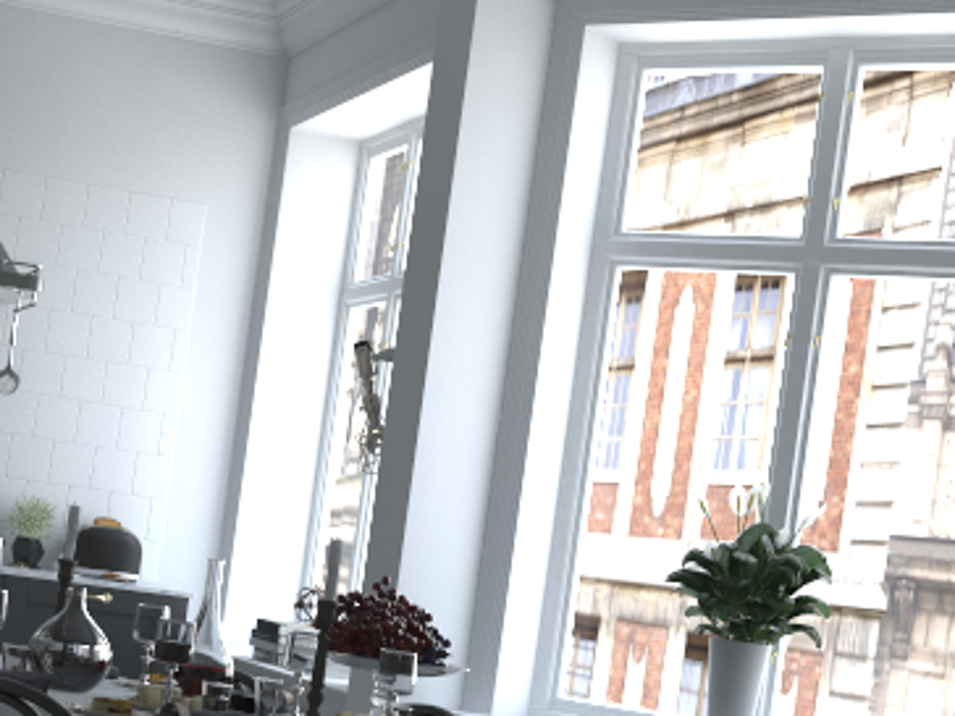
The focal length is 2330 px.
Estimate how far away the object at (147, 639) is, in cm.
572.0
